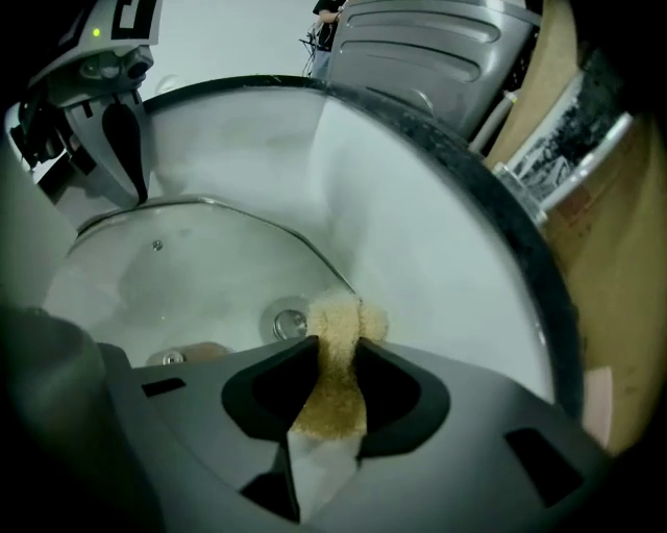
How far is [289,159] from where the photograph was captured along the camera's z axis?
0.562ft

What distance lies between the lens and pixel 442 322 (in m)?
0.08

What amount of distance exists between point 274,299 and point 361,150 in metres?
0.16

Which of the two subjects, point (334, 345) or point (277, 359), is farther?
point (334, 345)

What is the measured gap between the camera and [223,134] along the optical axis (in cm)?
12.5

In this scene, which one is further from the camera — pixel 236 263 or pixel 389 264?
pixel 236 263

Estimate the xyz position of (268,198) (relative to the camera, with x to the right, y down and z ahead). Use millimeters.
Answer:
(-79, -77, 172)

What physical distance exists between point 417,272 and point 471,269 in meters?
0.03

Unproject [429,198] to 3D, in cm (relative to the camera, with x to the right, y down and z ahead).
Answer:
(5.2, -3.6, 7.6)

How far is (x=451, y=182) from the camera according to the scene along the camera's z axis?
0.201ft

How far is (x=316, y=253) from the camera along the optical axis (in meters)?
0.18

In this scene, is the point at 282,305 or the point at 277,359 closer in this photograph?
the point at 277,359

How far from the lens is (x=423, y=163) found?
7.3 centimetres

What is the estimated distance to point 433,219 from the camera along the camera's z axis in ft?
0.25

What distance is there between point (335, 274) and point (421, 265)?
9.9 centimetres

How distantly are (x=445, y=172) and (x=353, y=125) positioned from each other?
0.331 feet

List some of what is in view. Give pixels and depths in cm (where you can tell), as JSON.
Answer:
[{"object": "lid", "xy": [187, 271]}, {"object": "yellow sponge", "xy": [336, 332], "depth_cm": 10.3}]

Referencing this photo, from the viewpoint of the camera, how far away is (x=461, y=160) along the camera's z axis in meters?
0.05
